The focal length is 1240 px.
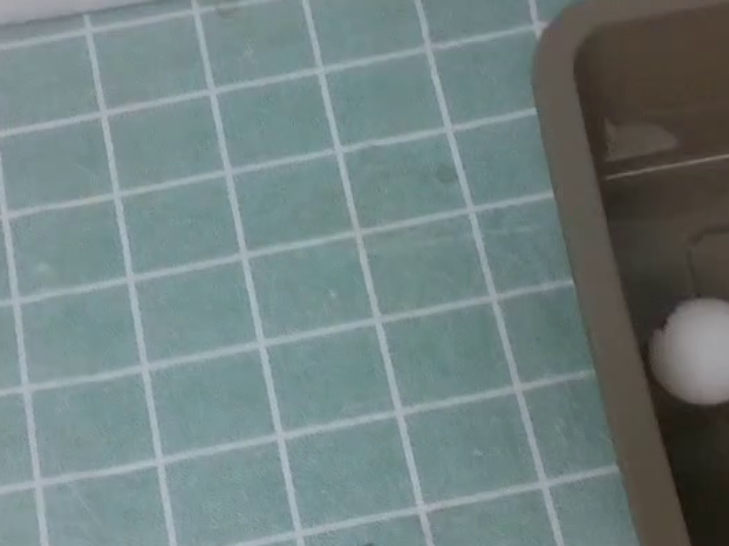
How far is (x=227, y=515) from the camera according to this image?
46.8 cm

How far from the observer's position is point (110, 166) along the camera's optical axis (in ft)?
1.724

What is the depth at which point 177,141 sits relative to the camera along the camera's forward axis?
20.88 inches

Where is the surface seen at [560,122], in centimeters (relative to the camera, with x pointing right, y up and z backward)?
(6.7, 5.1, -43.2)

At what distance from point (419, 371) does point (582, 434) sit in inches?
2.66

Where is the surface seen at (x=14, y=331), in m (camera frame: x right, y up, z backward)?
(-0.142, -0.024, -0.496)

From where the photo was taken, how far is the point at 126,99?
53.8 centimetres

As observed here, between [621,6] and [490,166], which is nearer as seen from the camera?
[621,6]

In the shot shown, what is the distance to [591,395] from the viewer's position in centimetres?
48.7

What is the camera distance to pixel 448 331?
1.636ft

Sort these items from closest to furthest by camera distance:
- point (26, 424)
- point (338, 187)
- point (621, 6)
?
point (621, 6) → point (26, 424) → point (338, 187)

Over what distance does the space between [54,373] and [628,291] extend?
0.230m

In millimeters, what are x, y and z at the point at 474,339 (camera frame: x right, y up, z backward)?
(44, -27, -497)

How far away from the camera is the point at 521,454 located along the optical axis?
47.9cm

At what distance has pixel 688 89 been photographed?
18.84 inches

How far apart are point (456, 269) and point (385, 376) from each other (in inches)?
2.16

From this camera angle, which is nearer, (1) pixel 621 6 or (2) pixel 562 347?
(1) pixel 621 6

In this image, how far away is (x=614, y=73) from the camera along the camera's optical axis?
1.527 ft

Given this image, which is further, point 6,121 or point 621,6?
point 6,121

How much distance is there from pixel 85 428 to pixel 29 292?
64mm

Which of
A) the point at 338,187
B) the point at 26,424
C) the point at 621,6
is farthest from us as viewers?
the point at 338,187

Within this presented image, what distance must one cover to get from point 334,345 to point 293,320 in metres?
0.020

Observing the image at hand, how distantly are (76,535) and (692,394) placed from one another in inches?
9.27
